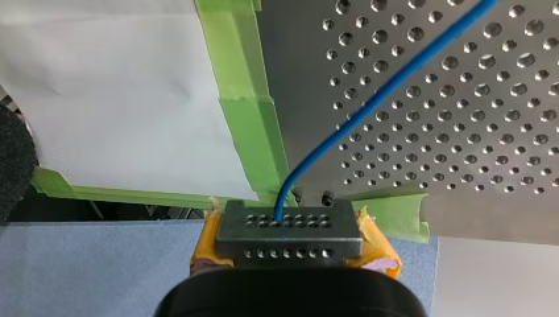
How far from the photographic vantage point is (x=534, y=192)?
300 mm

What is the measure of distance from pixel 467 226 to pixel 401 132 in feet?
0.394

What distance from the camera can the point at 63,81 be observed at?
0.355m

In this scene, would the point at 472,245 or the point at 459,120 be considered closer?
the point at 459,120

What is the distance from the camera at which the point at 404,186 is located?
33.1cm

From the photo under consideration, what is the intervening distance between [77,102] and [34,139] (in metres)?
0.102

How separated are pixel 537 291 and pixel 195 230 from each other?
1.763 ft

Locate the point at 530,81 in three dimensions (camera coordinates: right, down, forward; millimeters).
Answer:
(149, -53, 238)

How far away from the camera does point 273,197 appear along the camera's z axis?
1.275 feet

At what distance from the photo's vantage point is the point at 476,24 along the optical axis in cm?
22.2

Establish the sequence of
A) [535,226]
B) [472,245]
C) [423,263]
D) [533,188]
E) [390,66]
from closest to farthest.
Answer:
[390,66]
[533,188]
[535,226]
[423,263]
[472,245]

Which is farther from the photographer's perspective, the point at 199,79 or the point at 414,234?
the point at 414,234

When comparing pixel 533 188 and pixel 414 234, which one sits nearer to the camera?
pixel 533 188

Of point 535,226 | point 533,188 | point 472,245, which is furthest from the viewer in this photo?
point 472,245

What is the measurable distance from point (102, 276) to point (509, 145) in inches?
18.33

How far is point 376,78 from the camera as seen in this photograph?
0.262 meters

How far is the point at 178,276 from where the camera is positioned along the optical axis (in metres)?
0.477

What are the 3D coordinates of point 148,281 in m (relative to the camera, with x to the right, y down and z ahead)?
(-0.164, 0.138, 0.490)

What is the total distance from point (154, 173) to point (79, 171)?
0.104 meters

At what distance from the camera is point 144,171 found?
41.7cm

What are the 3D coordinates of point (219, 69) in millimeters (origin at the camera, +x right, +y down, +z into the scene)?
(-45, -73, 290)

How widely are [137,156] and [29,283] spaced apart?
27.3cm

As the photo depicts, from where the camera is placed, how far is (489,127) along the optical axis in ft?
0.895
